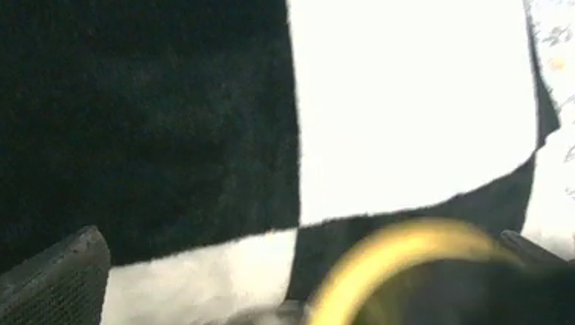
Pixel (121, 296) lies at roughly 21.6 cm from the camera.
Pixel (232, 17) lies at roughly 19.7 cm from the camera.
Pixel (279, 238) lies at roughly 22.5 cm from the camera.
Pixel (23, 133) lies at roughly 18.3 cm from the camera.
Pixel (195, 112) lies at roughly 19.7 cm from the camera.
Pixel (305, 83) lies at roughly 20.9 cm from the camera.
